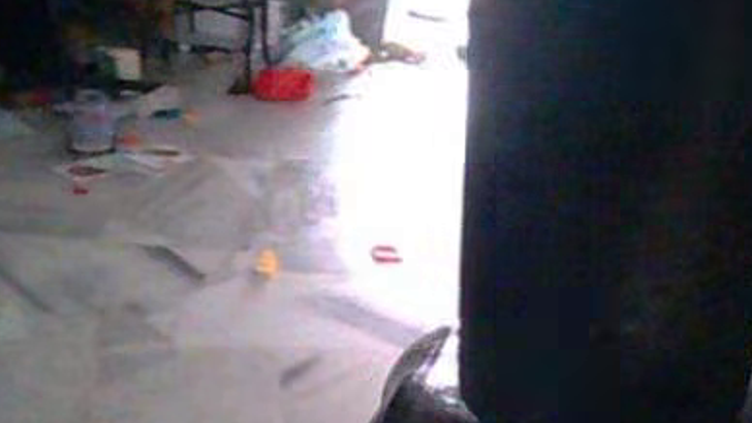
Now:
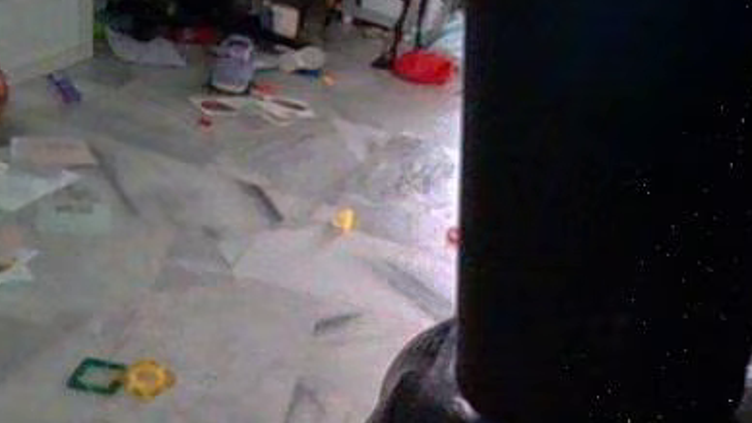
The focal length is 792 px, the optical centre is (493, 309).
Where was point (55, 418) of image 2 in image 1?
out of view
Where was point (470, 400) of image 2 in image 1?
on the gripper
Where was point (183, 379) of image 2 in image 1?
out of view
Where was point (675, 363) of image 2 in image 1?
on the gripper
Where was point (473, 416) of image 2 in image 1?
on the gripper
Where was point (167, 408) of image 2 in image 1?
out of view
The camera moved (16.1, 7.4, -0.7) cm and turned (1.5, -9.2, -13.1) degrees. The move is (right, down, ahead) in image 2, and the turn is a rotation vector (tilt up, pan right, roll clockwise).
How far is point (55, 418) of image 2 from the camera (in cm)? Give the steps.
Same point in image 1: out of view, so can't triangulate
Depth by eye ≈ 117.1 cm
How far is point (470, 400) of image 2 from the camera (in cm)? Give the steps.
Same point in image 1: it moves with the camera, so can't triangulate
Depth by eye ≈ 6.7 cm
